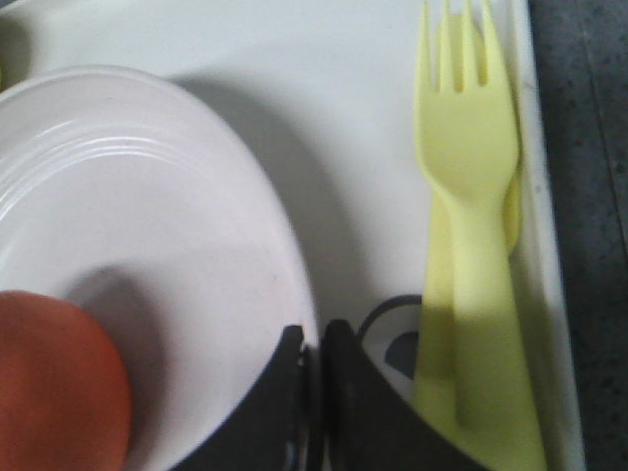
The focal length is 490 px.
| distance between the pale yellow fork at pixel (466, 196) and the point at (288, 225) | 50 mm |
| depth to the point at (64, 82) | 161 mm |
| Euclidean distance the point at (308, 72) to the point at (175, 200) | 61 mm |
| measured depth of the pale yellow fork at pixel (466, 196) | 120 mm |
| the point at (35, 144) distance from lens | 177 mm |
| the point at (35, 144) / the point at (501, 19) distance | 158 mm |
| nearest pick (the point at (308, 72), the point at (501, 19)) | The point at (501, 19) |
